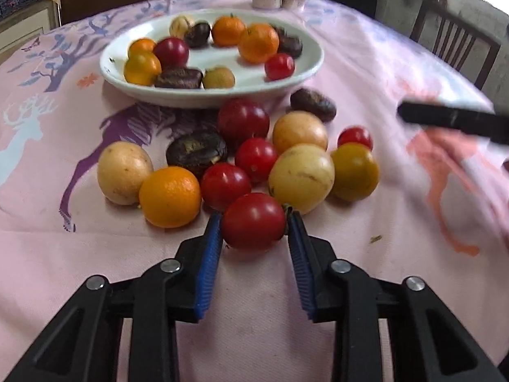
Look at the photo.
the yellow fruit near [301, 177] width: 1.4 inches.
